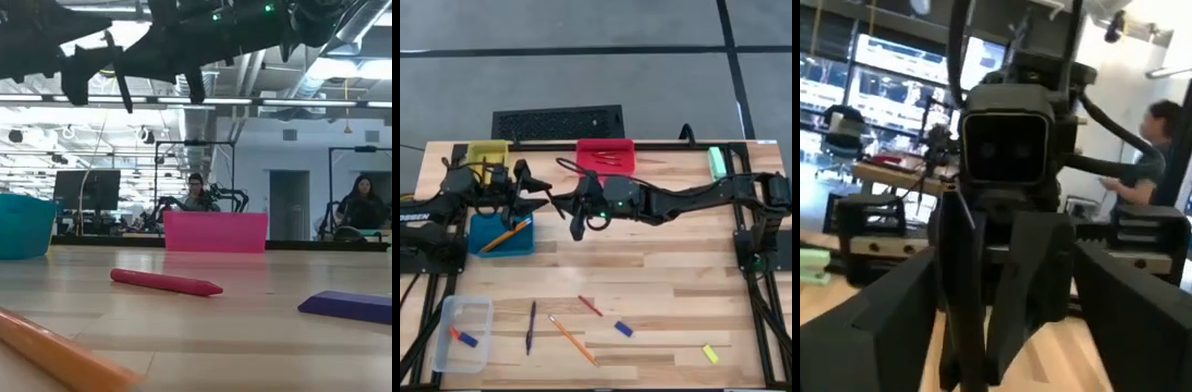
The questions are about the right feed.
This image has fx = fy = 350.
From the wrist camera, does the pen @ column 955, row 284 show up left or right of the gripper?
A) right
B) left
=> B) left
